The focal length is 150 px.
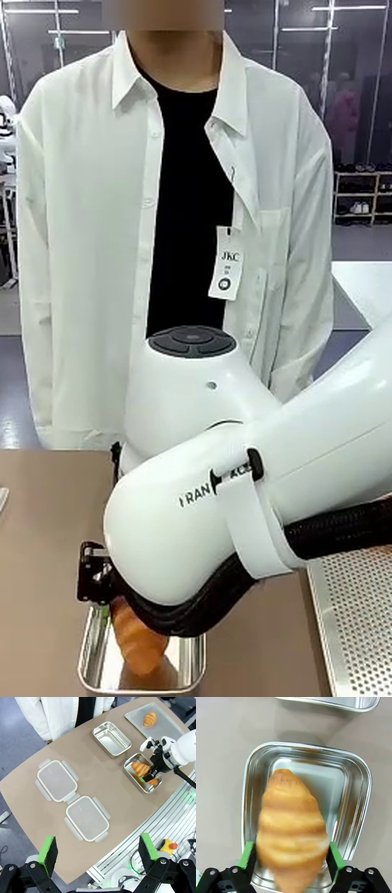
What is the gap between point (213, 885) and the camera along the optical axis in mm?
73

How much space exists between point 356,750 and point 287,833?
13.7 cm

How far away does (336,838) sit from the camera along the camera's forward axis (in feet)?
0.64

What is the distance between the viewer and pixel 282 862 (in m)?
0.10

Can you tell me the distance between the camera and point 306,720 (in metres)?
0.17

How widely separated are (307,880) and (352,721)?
0.19 meters

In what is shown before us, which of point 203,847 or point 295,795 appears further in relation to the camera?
point 203,847

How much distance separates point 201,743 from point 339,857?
0.25m

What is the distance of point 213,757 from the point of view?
20.2 cm

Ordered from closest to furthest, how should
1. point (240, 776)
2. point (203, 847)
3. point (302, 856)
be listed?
point (302, 856) < point (240, 776) < point (203, 847)

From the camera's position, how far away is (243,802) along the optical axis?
15.1 cm

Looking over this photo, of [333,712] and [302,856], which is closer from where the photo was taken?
[302,856]

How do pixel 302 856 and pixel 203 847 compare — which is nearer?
pixel 302 856

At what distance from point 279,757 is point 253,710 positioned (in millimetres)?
81

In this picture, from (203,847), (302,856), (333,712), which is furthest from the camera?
(203,847)

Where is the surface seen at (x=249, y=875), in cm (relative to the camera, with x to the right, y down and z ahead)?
(-3.2, 5.8, 9.3)

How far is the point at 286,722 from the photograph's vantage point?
0.18 metres

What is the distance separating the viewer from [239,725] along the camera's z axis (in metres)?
0.18

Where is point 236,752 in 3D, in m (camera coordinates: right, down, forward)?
(-0.083, -0.062, 0.195)

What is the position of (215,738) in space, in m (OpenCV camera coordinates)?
(-0.121, -0.087, 0.194)

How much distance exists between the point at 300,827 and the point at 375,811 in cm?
13.6

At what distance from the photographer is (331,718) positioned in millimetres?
168

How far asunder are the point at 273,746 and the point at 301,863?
0.350ft
